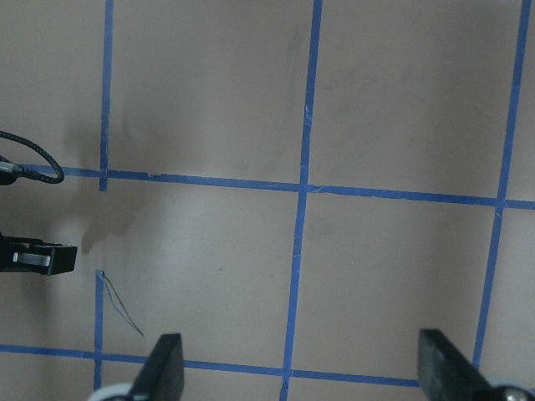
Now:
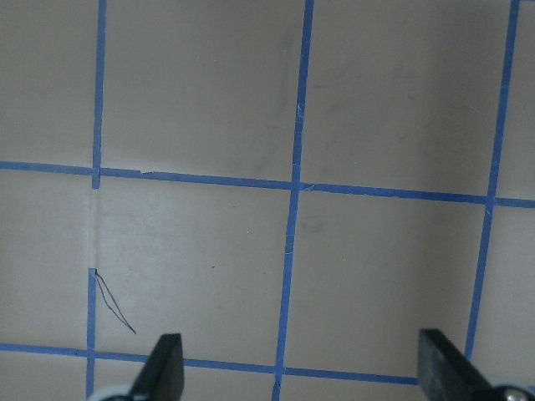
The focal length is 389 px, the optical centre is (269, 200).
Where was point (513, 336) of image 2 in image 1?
[523, 339]
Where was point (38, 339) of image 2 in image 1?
[45, 341]
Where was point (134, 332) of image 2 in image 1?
[141, 335]
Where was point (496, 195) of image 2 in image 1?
[506, 197]
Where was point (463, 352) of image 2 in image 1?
[470, 354]
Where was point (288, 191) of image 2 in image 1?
[296, 193]
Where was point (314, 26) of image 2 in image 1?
[322, 27]
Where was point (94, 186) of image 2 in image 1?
[101, 189]
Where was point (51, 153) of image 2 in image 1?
[58, 155]
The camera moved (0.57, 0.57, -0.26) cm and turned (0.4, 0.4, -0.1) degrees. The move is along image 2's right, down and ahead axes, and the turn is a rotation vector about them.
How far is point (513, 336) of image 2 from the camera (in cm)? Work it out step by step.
In image 1: (523, 339)
Lens distortion: small
Corrected for the turn = (523, 339) rotated by (-0.4, -0.4, 0.1) degrees = (520, 342)
Parallax in x = 520 − 513 = 7 px, too small to triangulate
Estimated depth ≈ 49.1 cm
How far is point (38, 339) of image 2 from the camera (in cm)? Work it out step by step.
In image 1: (45, 341)
Lens distortion: small
Corrected for the turn = (45, 341) rotated by (-0.4, -0.4, 0.1) degrees = (41, 344)
Parallax in y = 344 − 339 = 5 px, too small to triangulate
Estimated depth ≈ 50.8 cm
